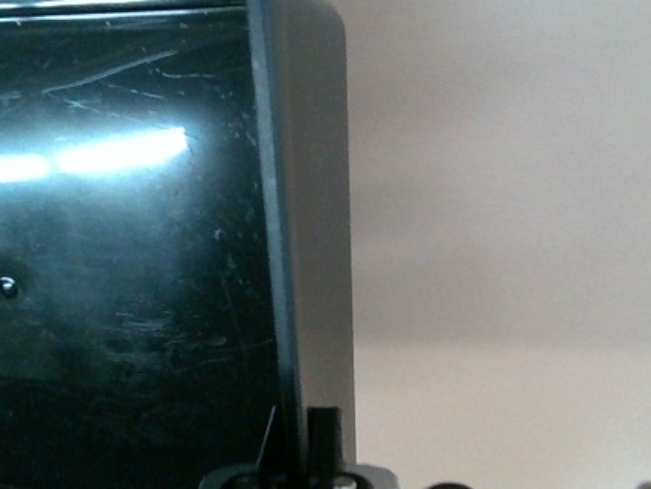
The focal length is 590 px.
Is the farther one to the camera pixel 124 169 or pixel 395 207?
pixel 395 207

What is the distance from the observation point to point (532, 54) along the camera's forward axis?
0.293m

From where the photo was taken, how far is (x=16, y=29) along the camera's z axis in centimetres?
21.0

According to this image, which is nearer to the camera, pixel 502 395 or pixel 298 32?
pixel 298 32

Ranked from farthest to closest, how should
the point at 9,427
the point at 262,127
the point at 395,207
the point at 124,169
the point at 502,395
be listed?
the point at 502,395 > the point at 395,207 > the point at 9,427 > the point at 124,169 > the point at 262,127

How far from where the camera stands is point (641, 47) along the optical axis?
0.283 meters

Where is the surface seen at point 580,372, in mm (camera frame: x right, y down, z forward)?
(166, 83, 380)

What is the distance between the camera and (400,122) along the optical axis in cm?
32.2

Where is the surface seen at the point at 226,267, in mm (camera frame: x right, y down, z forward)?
(-38, 9, 231)

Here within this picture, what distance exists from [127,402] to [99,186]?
0.096 m

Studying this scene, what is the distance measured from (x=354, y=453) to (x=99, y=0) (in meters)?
0.173

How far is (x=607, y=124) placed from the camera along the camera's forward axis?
0.303m

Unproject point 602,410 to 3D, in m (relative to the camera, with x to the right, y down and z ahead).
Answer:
(0.186, 0.112, 0.392)

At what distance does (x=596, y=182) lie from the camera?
1.046 feet

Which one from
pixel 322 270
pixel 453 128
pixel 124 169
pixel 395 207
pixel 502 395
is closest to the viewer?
pixel 322 270

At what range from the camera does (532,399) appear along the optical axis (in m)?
0.397

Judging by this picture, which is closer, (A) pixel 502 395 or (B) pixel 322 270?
(B) pixel 322 270

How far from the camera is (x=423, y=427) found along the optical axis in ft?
1.391

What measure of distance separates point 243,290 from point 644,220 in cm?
23.3

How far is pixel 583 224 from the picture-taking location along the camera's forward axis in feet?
1.089

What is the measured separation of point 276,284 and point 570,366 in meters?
0.312

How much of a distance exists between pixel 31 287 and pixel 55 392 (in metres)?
0.050

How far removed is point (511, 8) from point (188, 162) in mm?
179
